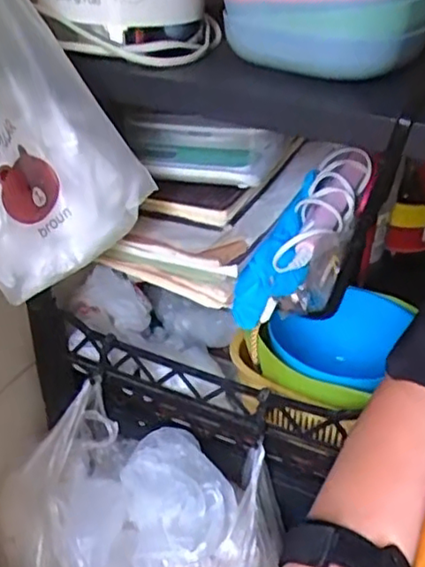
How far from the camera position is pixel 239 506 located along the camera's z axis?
567 mm

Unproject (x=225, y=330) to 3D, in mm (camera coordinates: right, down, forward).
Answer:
(15, 53, 719)

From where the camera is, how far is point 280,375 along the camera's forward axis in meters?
0.589

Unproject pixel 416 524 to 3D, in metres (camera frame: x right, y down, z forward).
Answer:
(0.108, 0.127, 0.335)

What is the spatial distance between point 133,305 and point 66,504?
235 mm

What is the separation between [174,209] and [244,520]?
0.927ft

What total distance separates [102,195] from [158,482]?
272mm

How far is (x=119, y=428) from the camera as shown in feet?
2.194

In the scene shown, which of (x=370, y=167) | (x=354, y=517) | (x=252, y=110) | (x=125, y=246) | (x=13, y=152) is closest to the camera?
(x=354, y=517)

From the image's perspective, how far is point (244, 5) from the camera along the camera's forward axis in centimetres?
44.8

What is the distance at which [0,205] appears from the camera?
0.399 meters

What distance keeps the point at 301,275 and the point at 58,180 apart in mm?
185

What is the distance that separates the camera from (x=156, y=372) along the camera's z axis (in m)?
0.649

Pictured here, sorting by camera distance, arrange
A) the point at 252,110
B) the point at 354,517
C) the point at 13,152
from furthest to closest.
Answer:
the point at 252,110
the point at 13,152
the point at 354,517

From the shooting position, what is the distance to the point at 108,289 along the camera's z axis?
71.3 cm

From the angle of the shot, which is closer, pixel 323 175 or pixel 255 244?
pixel 255 244

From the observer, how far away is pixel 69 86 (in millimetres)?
417

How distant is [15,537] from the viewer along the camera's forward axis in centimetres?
63.0

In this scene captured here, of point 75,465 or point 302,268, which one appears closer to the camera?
point 302,268

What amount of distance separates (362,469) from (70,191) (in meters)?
0.256

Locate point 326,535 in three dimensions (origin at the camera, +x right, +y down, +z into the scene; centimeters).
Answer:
(5.8, 12.8, 32.0)

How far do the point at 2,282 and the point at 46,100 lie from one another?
0.412 feet
